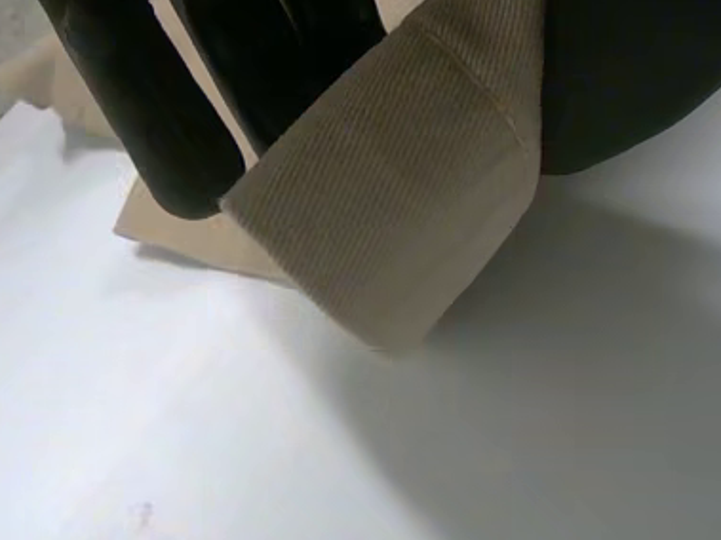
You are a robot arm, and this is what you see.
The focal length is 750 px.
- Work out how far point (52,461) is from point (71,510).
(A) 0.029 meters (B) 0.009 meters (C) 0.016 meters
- (A)
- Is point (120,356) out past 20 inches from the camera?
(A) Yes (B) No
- (B)
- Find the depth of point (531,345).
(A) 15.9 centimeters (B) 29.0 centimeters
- (A)
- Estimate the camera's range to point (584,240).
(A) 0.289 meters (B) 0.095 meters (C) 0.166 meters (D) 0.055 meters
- (C)
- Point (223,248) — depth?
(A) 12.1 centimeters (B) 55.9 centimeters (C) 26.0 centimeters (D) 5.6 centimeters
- (C)
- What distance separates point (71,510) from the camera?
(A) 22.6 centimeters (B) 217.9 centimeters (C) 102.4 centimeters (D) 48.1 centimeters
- (A)
